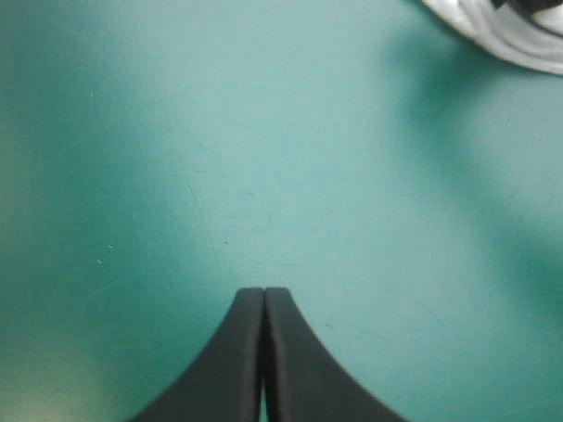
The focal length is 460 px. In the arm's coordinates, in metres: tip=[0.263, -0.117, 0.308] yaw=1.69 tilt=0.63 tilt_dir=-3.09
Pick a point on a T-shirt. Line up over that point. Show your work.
T-shirt: pixel (517, 42)
Going straight down, the gripper lands at: (251, 323)
Error right in the picture ~ 0.239 m
Error up in the picture ~ 0.235 m
Picture right, in the arm's axes = (cos(yaw), sin(yaw)) = (cos(1.69), sin(1.69)) = (-0.119, 0.993)
Picture up, in the arm's axes = (-sin(yaw), cos(yaw)) = (-0.993, -0.119)
Move = error right * picture right + error up * picture up = 0.239 * (-0.119, 0.993) + 0.235 * (-0.993, -0.119) = (-0.262, 0.209) m
Target = tip + move = (0.263, -0.117) + (-0.262, 0.209) = (0.001, 0.092) m
Distance to move = sqrt((-0.262)**2 + 0.209**2) = 0.335 m
Already lined up (within 0.02 m)? 0.335 >= 0.02, so no
